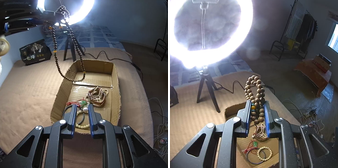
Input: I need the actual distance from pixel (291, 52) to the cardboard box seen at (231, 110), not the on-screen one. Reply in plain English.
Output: roughly 2.80 meters
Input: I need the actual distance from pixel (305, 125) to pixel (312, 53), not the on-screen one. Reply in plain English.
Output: roughly 3.08 meters
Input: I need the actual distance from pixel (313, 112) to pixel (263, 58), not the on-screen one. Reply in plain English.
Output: roughly 1.33 meters
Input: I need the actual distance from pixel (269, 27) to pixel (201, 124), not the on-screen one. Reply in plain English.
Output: roughly 2.04 meters
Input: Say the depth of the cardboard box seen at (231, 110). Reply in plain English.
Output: Roughly 0.32 meters.
